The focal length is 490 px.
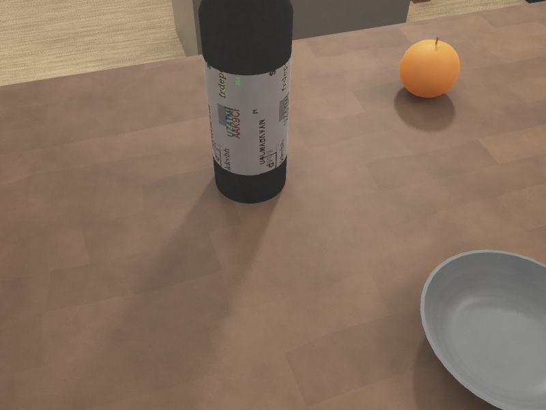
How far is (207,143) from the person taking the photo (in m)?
0.566

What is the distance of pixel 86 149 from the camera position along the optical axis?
0.556 meters

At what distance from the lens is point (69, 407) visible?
359 mm

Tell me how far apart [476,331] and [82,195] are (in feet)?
1.295

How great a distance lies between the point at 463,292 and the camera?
0.421 m

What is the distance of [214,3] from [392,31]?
0.466 meters

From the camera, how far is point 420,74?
0.591m

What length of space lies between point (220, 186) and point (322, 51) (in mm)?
314

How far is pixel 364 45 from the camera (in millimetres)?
722

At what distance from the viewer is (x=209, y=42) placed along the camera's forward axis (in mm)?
384

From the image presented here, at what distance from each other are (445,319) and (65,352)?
309 millimetres

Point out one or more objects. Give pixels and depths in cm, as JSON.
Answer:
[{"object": "bowl", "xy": [490, 325], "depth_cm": 40.5}]

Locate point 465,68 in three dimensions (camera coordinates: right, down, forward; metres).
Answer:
(0.268, -0.190, 0.683)

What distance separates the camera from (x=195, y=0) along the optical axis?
5.190 feet

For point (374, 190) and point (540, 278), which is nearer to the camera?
point (540, 278)

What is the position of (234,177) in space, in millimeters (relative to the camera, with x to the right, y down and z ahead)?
(-38, -27, 478)

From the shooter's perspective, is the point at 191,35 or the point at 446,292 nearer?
the point at 446,292

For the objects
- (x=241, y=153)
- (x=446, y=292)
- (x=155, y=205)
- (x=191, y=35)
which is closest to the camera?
(x=446, y=292)
